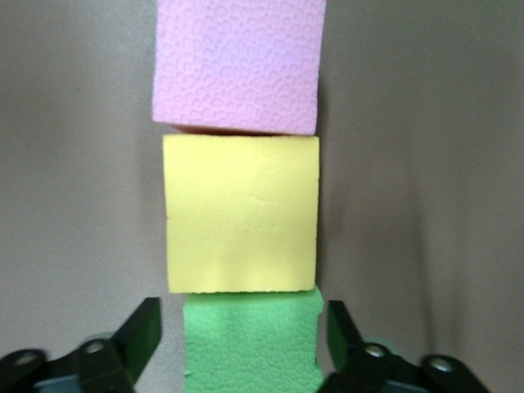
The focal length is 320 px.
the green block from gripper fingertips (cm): 4
